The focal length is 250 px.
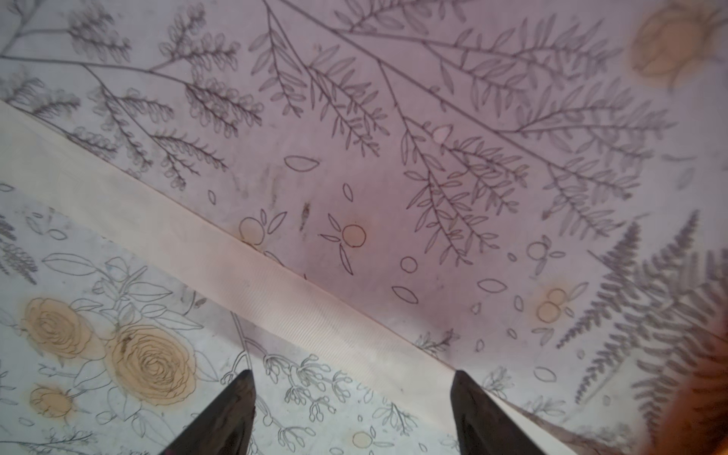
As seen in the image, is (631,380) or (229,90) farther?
(631,380)

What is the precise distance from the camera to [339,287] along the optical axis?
3.80 inches

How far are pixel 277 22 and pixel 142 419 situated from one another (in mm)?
162

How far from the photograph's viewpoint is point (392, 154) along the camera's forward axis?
0.084 m

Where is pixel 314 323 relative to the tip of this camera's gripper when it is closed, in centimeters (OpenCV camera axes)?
(-1.5, -1.9, 0.7)

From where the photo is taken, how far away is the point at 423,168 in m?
0.084

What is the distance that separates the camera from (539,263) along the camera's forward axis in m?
0.091

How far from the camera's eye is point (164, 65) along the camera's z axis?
0.259 feet

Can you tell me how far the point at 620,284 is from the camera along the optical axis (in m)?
0.092

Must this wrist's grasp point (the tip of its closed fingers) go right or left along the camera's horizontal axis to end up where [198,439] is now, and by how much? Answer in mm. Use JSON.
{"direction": "left", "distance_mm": 38}

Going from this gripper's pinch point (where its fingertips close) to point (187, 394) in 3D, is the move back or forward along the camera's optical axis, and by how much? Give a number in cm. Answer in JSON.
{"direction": "forward", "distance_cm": 1.8}

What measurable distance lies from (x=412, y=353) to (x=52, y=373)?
157 millimetres

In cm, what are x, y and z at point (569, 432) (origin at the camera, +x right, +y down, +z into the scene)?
(9.4, 7.9, 11.0)

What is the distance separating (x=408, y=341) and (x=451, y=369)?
0.071ft

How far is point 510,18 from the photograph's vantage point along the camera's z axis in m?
0.073

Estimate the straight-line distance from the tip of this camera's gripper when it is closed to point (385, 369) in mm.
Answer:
18

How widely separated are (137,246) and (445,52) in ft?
0.402

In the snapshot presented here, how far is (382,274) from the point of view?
95mm

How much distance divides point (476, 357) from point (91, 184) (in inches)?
6.13

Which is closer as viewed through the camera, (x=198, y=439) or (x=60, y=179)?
(x=198, y=439)

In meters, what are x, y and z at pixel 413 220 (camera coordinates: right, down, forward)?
(0.021, -0.006, 0.089)

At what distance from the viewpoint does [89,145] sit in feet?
0.282

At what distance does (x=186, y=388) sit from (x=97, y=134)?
99 millimetres

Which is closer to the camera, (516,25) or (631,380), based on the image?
(516,25)

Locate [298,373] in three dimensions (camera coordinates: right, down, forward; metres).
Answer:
(-0.023, 0.053, 0.107)
